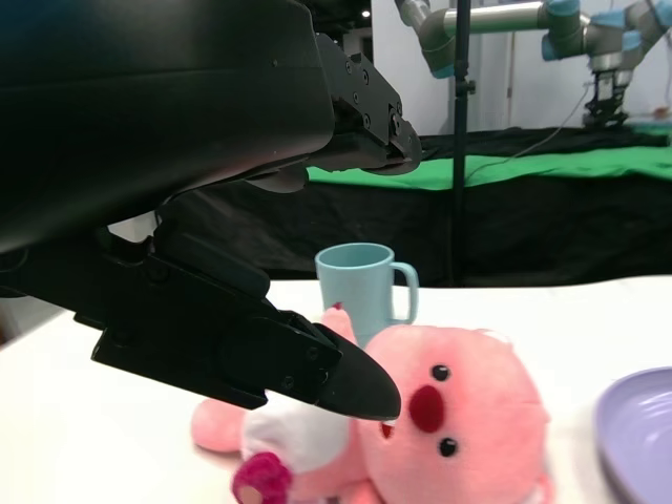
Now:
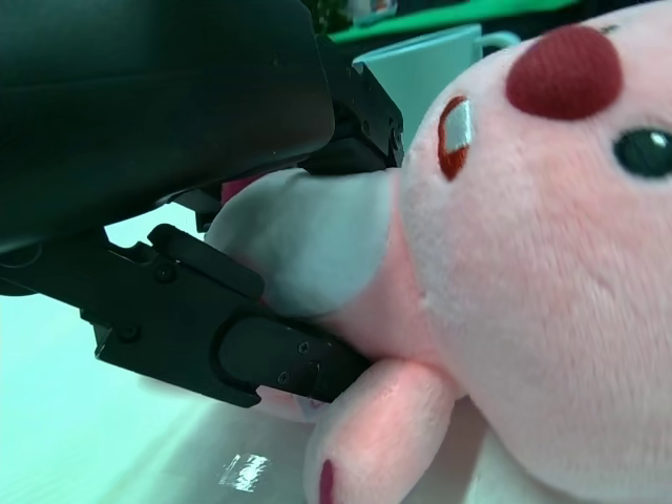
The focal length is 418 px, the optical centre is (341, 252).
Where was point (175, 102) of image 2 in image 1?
on the gripper
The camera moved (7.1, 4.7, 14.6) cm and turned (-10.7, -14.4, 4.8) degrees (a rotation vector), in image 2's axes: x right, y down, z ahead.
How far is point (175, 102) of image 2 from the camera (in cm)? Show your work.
Same point in image 1: it moves with the camera, so can't triangulate
Depth by eye ≈ 6.4 cm
